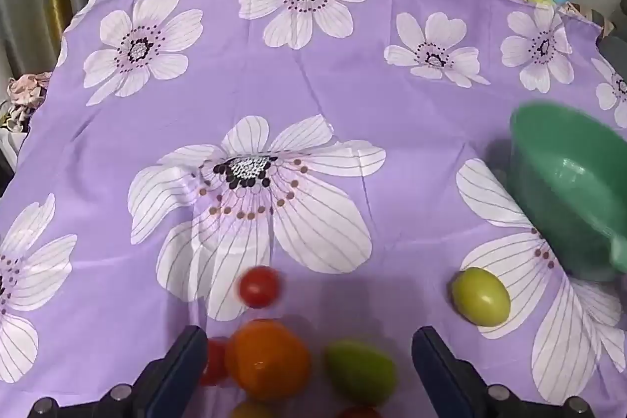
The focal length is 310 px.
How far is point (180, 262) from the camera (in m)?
0.192
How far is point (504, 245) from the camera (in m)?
0.215
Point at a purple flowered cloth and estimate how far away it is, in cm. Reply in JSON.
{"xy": [362, 88], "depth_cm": 39.7}
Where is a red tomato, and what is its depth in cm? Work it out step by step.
Position in the image: (259, 287)
Edges: (236, 287), (282, 287)
Apparent size = 282 - 236 = 46 px
Actual size ≈ 3.1 cm
Distance from the camera = focal length · actual size / apparent size = 310 · 3.1 / 46 = 20.9 cm
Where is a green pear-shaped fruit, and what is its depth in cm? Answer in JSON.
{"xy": [360, 371], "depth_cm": 14.9}
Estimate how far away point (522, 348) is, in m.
0.173
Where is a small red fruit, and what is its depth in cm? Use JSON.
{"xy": [215, 362], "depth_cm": 15.7}
